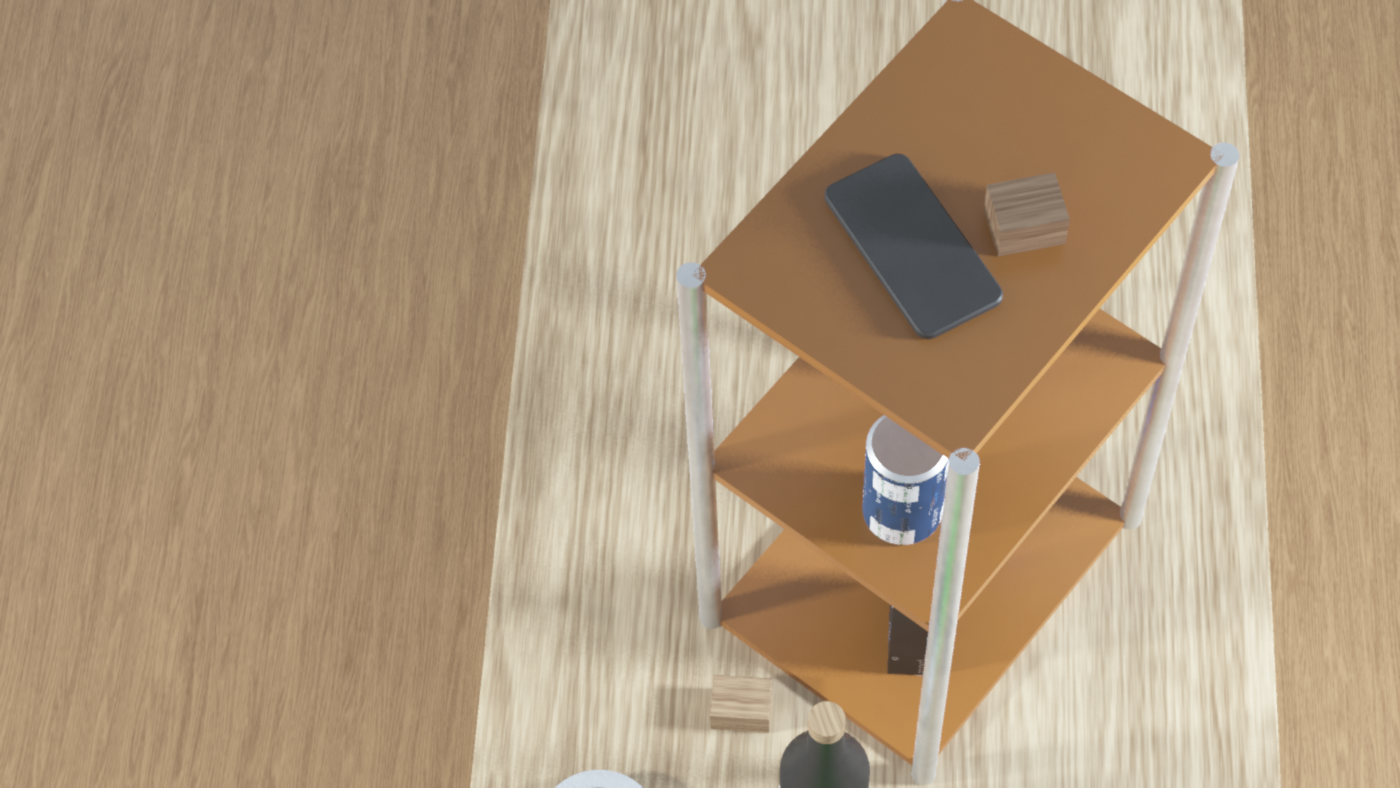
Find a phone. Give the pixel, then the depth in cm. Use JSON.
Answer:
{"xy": [913, 246], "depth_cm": 196.8}

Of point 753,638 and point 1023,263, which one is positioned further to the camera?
point 753,638

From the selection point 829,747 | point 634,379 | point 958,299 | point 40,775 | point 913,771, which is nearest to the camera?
point 958,299

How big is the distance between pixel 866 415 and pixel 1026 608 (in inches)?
13.70

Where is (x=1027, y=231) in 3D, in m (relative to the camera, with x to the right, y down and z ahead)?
(0.238, -0.118, 1.948)

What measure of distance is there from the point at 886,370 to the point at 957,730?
629 mm

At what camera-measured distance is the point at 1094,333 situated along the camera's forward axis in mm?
2291

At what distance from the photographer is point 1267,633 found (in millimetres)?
2500

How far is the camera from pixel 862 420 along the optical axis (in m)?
2.257

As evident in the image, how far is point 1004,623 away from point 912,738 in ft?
0.474

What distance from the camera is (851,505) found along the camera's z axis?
221.9cm

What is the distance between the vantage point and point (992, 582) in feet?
8.264

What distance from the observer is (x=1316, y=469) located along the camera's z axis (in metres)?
3.450

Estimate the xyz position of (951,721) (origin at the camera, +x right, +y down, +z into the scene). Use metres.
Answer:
(0.230, 0.300, 2.454)

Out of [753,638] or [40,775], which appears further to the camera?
[40,775]

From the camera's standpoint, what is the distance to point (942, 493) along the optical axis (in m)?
2.152

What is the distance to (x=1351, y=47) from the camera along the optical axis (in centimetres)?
376.3

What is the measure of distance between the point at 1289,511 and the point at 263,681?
1318mm
